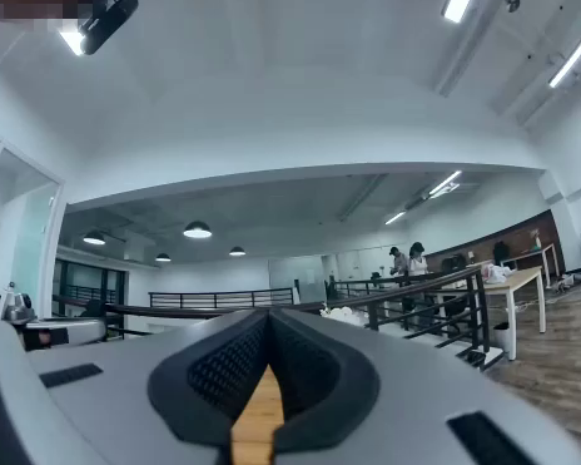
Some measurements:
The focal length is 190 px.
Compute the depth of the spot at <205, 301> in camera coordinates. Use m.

About 6.066 metres.

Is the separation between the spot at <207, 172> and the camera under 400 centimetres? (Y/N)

Y.

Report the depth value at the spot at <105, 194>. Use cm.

About 151.0 centimetres.

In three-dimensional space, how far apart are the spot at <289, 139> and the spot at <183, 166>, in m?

About 1.107 metres.

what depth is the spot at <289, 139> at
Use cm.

About 175.0 centimetres.

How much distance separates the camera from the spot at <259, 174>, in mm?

About 1702 millimetres.

